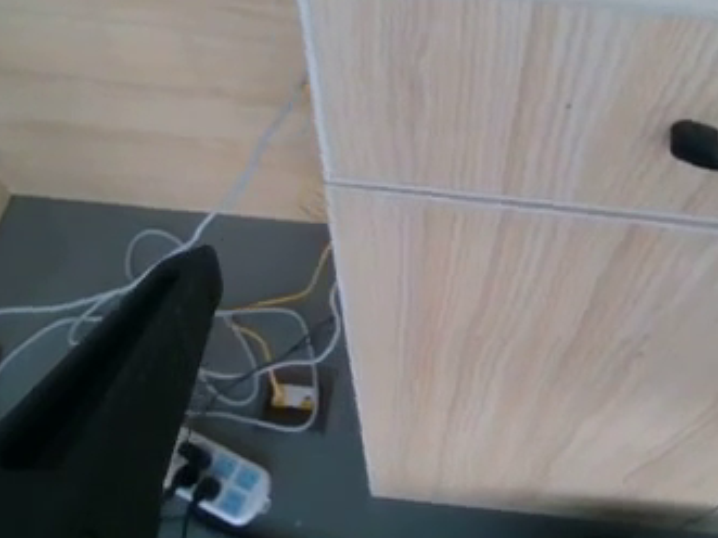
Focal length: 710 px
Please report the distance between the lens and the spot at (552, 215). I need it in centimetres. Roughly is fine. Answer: 35cm
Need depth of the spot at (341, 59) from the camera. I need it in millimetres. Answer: 283mm
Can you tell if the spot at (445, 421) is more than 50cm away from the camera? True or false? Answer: True
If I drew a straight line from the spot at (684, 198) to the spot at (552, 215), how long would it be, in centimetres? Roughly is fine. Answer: 6cm
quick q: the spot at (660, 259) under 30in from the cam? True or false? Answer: True
